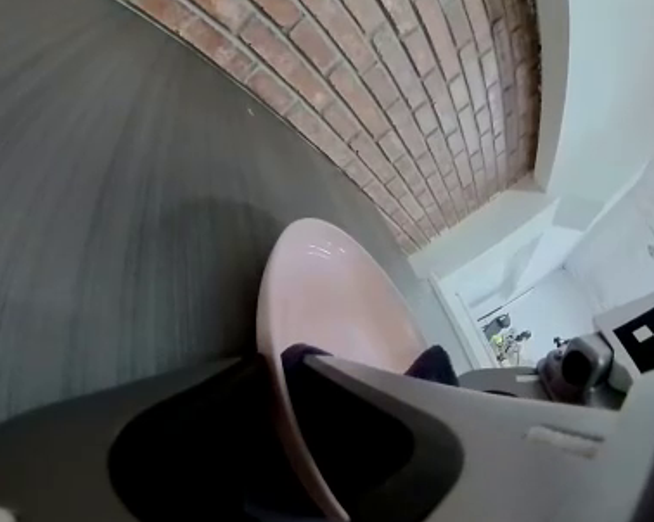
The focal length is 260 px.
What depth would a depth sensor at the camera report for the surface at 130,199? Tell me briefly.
That's 11.0 cm.
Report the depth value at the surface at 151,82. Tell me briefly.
About 17.5 cm.
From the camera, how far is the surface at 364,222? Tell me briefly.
Maybe 55.2 cm.
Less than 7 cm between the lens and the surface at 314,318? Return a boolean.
false
